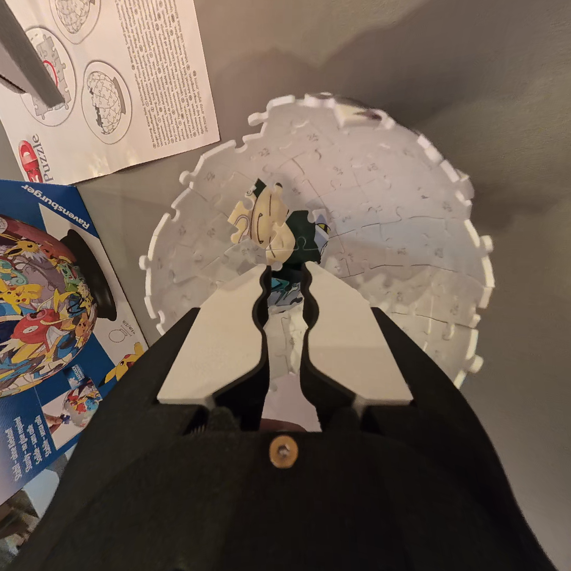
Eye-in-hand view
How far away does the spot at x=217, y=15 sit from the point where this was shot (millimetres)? 142 millimetres
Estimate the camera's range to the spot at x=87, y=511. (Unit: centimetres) 4.1 centimetres
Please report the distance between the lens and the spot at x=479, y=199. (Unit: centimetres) 13.1 centimetres
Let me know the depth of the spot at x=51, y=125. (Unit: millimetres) 197 millimetres
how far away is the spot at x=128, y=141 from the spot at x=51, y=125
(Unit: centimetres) 8.0 centimetres
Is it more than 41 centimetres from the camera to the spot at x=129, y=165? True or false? false
